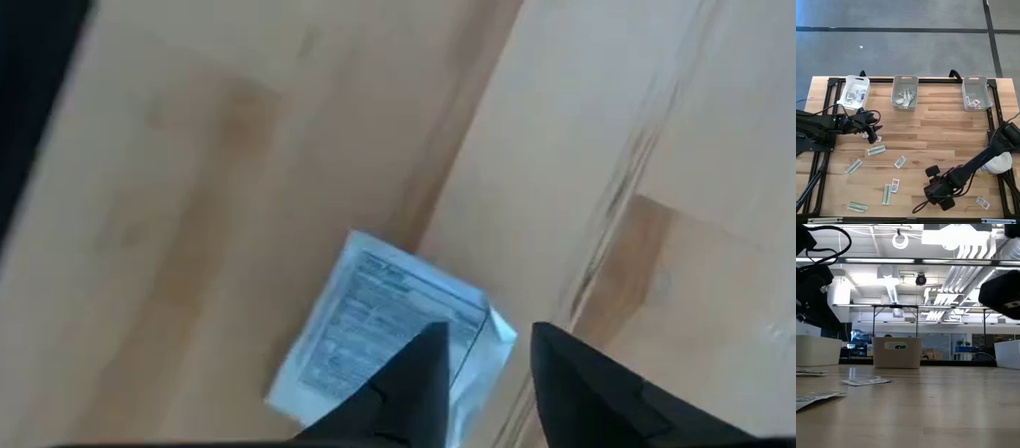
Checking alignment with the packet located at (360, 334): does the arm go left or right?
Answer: left
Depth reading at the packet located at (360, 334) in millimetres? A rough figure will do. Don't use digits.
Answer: one hundred eighteen millimetres
